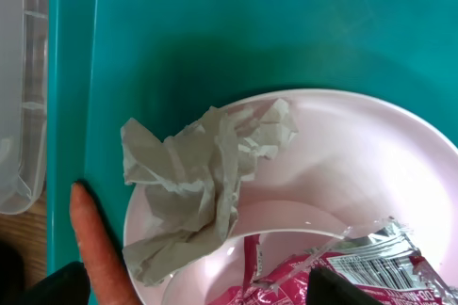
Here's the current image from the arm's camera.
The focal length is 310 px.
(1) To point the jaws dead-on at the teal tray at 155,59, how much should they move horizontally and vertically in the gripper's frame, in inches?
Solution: You'd move 0.8 inches left and 2.1 inches up.
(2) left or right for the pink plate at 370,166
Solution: Right, no doubt.
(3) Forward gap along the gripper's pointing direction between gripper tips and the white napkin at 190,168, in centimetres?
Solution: 3.0 centimetres more.
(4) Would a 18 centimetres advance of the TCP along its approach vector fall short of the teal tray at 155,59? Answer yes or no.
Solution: no
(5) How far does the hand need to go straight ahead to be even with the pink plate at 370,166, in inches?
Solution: 2.5 inches.
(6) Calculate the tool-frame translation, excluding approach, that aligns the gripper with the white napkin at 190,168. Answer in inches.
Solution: Shift 0.1 inches left and 0.9 inches up.
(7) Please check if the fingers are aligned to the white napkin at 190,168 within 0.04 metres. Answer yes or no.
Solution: yes
